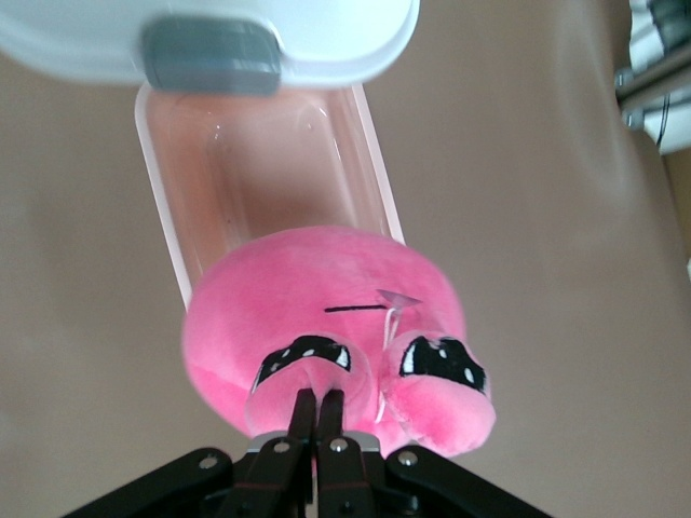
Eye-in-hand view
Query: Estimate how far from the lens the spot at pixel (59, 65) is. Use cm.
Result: 23.9 cm.
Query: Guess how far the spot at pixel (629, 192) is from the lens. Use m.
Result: 0.592 m.
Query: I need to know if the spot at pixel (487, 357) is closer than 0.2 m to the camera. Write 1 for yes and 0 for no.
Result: 0
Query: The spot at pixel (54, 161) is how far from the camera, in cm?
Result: 55.6 cm.
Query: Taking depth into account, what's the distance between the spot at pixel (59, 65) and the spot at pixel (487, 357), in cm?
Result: 56.3 cm.
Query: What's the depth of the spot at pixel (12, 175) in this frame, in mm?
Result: 554 mm.
